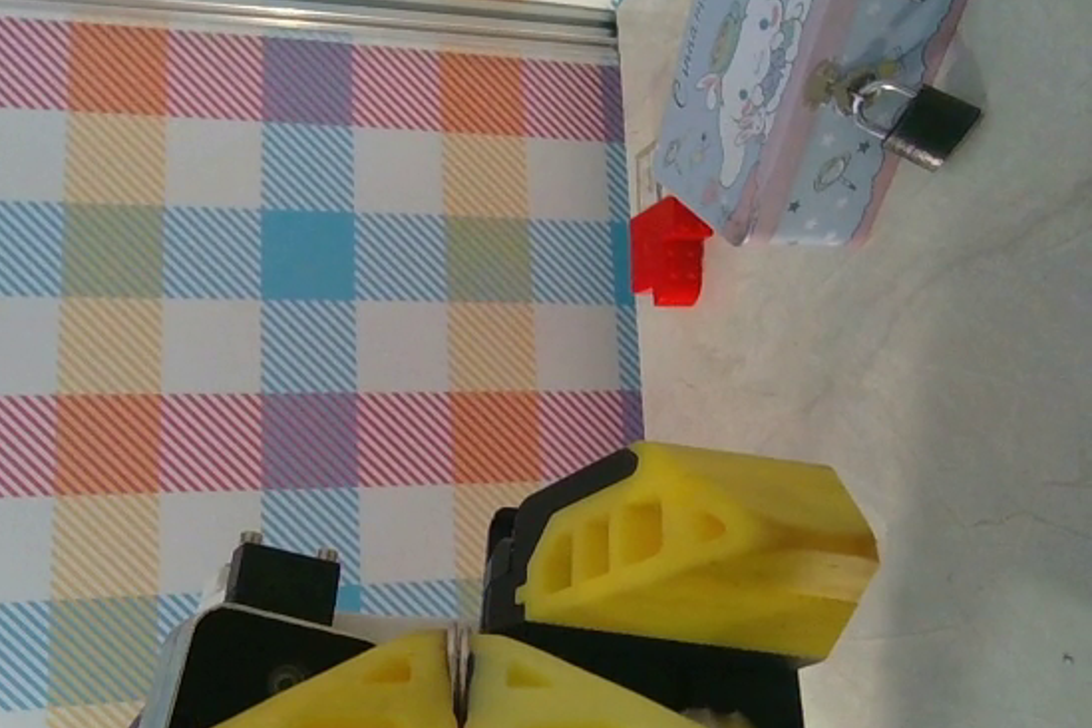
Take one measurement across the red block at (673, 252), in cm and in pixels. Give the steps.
Real span: about 5.9 cm
Edges: (631, 252), (703, 252)
Apparent span = 703 - 631 = 72 px
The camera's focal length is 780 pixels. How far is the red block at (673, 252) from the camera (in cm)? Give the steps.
Distance from the camera = focal length * real span / apparent span = 780 * 5.9 / 72 = 63.9 cm
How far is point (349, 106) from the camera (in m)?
0.77
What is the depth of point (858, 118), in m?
0.38
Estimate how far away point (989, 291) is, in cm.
35.3
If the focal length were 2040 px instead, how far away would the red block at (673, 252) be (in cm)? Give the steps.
Distance from the camera = focal length * real span / apparent span = 2040 * 5.9 / 72 = 167.2 cm
